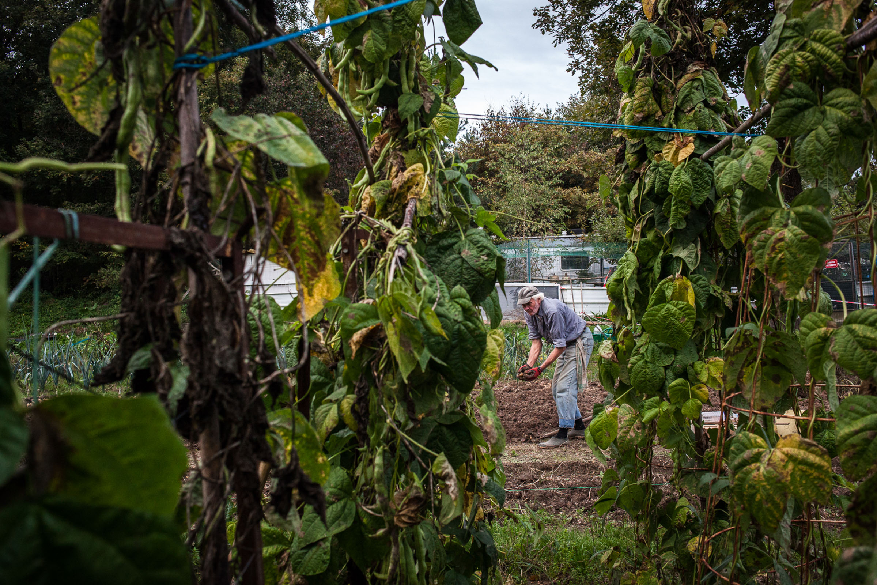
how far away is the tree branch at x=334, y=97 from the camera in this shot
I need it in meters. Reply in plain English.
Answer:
Somewhere near 1.57 m.
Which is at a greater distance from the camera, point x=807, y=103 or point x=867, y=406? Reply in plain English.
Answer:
Point x=807, y=103, it's more distant.
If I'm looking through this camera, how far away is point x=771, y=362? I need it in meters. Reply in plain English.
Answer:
About 1.98 m.
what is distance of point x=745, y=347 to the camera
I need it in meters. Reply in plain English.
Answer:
Roughly 2.01 m.
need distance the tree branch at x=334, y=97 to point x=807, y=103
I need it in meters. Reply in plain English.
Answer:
Close to 1.31 m.
